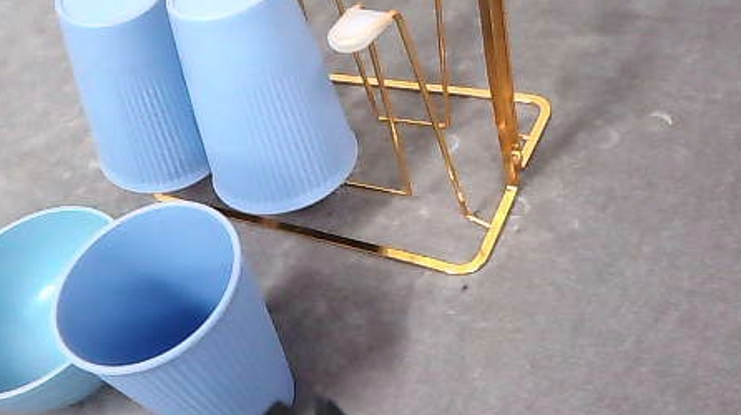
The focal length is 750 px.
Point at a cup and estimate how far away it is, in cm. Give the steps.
Position in the image: (276, 133)
Opposite edges: (195, 109), (321, 58)
Span in pixels = sqrt((321 - 195)^2 + (109 - 58)^2) = 136 px
True span: about 6.6 cm
Distance from the camera = focal length * true span / span in pixels = 750 * 6.6 / 136 = 36.4 cm
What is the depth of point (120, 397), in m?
0.40
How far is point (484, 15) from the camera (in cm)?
32.1
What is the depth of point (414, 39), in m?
0.51
